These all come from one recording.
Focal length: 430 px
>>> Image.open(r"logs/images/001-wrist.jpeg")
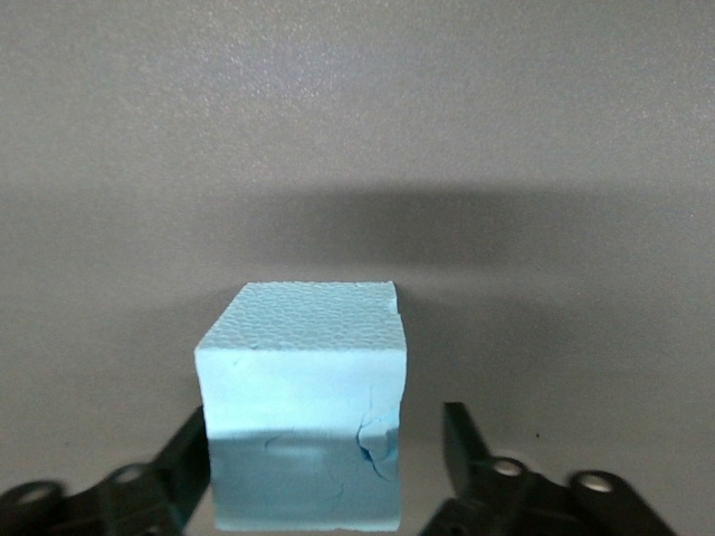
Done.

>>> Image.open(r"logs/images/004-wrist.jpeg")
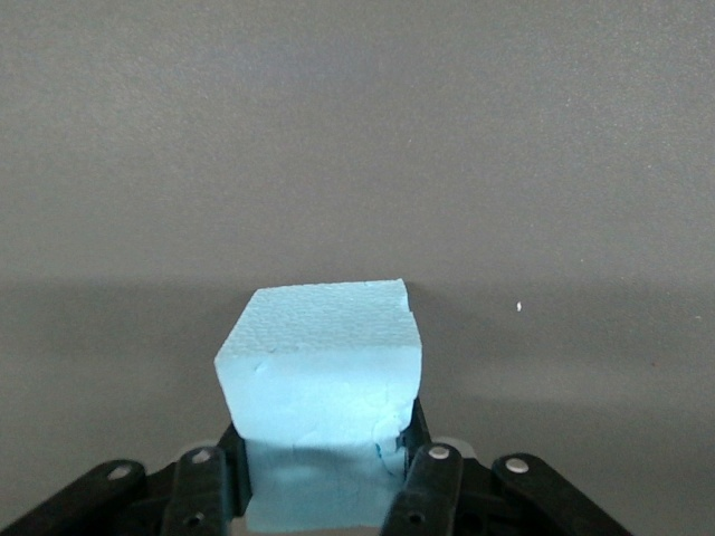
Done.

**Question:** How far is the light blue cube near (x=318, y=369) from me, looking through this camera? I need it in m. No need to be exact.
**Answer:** I'd estimate 0.12 m.

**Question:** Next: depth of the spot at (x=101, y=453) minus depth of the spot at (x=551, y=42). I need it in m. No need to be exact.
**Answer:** It's 0.04 m farther away.

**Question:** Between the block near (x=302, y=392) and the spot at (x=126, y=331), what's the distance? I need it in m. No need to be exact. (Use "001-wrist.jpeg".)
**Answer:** That's roughly 0.10 m.

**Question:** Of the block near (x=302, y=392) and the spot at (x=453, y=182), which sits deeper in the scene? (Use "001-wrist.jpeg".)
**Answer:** My answer is the spot at (x=453, y=182).

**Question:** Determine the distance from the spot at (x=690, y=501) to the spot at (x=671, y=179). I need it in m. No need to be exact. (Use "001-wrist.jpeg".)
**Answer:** Looks like 0.15 m.

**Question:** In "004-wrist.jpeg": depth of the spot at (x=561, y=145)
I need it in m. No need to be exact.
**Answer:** 0.17 m or so.

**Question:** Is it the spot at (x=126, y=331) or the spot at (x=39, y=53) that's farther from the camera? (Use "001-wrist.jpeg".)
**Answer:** The spot at (x=126, y=331) lies farther out.

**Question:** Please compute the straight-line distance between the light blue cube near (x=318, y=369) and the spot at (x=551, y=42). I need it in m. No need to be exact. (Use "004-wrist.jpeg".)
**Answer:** roughly 0.15 m

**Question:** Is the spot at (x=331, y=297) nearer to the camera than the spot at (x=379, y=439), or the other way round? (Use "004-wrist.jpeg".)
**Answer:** The spot at (x=379, y=439) is the nearer one.

